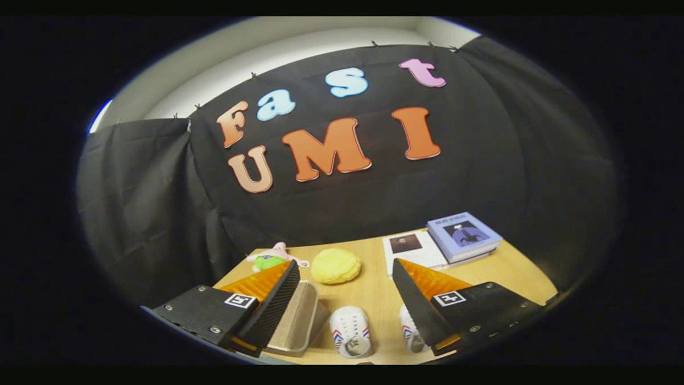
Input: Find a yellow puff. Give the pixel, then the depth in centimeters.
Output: (335, 266), 52.1 centimetres
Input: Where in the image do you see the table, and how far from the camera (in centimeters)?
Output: (375, 296), 45.1 centimetres
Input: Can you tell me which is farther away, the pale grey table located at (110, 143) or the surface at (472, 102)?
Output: not visible
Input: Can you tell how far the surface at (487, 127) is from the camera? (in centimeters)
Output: 71.8 centimetres
